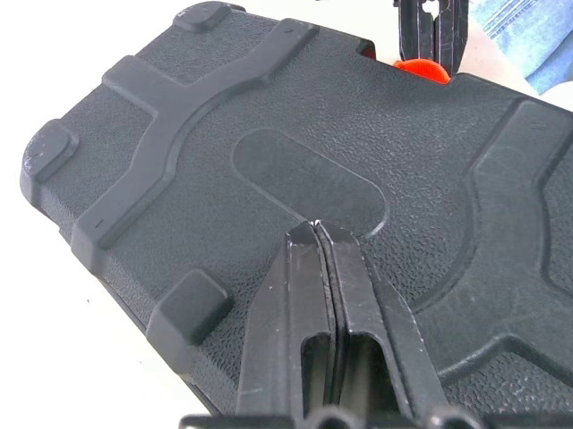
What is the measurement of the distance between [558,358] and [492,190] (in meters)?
0.047

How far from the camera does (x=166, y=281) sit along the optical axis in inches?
4.40

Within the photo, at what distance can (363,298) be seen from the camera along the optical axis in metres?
0.064

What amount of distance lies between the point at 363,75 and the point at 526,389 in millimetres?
112

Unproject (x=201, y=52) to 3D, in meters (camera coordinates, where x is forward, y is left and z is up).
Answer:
(0.161, 0.039, 0.076)

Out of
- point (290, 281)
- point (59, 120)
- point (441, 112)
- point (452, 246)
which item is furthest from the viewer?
point (59, 120)

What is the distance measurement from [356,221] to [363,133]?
0.034 metres

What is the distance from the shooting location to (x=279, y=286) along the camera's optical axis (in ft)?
0.226

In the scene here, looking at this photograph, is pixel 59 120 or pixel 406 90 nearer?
pixel 406 90

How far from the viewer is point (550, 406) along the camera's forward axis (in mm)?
80

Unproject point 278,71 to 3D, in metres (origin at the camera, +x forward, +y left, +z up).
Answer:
(0.144, 0.003, 0.060)

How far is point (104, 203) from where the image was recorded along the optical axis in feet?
0.418

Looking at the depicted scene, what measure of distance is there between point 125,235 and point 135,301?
0.91 inches

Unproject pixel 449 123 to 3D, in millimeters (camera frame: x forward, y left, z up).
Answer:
(119, -55, 32)

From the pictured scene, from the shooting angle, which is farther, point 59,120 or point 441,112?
point 59,120

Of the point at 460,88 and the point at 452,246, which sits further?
the point at 460,88

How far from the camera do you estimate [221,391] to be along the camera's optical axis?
0.098 m

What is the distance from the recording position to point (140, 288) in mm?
113

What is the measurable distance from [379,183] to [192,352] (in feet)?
0.252

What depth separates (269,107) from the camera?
0.137 m

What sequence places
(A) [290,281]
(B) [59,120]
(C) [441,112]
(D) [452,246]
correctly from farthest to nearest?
(B) [59,120] → (C) [441,112] → (D) [452,246] → (A) [290,281]

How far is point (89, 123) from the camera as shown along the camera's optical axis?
0.500ft

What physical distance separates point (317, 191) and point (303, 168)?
1.1 centimetres
